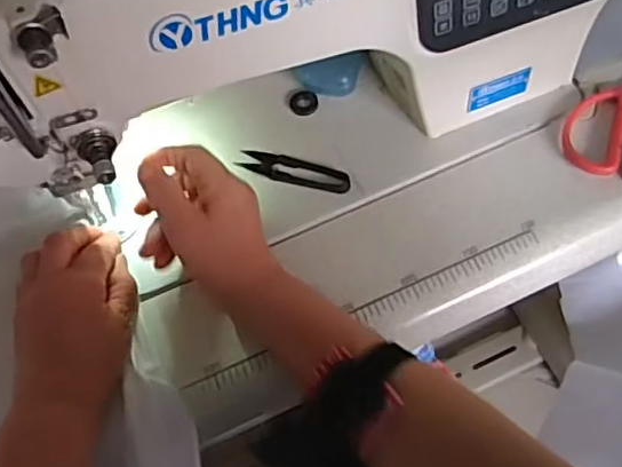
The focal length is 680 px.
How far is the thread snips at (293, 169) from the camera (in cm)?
55.8
